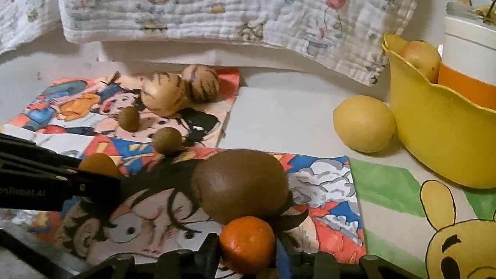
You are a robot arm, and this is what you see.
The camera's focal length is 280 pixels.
### Edge to edge, how wide is the tangerine at pixel x=247, y=240, in cm? A rough figure will do. Answer in JSON.
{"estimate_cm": 3}

### Between the tangerine at pixel x=247, y=240 and the kiwi at pixel x=236, y=183, how far is it, in cm? A rough figure will do. Answer in JSON.
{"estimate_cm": 4}

